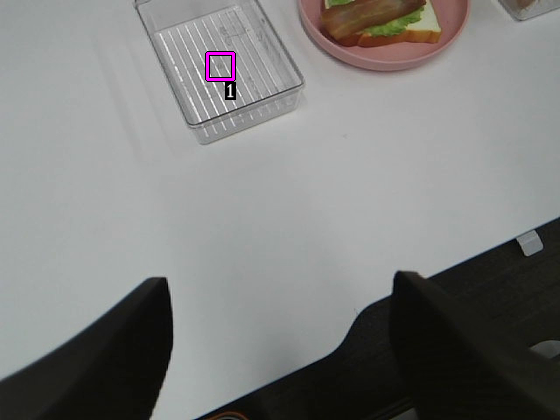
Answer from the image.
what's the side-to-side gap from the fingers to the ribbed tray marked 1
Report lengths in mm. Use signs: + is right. -64
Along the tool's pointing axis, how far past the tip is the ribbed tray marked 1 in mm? 439
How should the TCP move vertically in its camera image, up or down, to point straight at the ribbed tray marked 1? up
